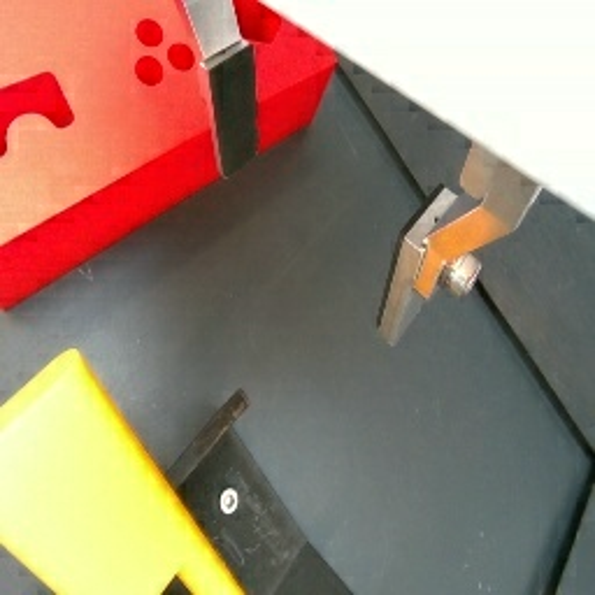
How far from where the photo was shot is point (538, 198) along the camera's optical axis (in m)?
0.27

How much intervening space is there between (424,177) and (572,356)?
0.16m

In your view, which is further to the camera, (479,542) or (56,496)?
(479,542)

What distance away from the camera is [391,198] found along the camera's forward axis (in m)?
0.30

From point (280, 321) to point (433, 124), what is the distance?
0.566 feet

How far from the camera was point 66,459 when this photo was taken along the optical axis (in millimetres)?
109

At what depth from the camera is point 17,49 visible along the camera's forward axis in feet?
0.59

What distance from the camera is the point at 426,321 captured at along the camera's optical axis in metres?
0.28

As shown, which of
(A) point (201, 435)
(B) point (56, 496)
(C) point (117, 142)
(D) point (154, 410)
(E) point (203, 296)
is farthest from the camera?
(E) point (203, 296)

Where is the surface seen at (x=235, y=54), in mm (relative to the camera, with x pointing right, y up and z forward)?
(-21, 69, 137)

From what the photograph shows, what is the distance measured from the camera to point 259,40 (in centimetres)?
26.2

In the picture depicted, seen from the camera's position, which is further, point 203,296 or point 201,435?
point 203,296

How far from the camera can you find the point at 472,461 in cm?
26.3

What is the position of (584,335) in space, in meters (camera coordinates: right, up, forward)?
(0.226, -0.022, 0.276)

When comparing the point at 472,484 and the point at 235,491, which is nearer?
the point at 235,491

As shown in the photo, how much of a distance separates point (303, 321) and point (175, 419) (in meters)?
0.09

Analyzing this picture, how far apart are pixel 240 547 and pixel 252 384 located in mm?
69

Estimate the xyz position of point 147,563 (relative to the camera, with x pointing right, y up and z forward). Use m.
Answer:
(-0.052, -0.073, 0.130)

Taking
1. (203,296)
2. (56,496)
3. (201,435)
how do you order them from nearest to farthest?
1. (56,496)
2. (201,435)
3. (203,296)

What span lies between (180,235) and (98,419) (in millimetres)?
136

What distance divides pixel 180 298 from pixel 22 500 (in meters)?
0.13

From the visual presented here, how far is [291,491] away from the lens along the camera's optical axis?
0.722 ft

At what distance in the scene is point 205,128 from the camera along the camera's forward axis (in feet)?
0.67
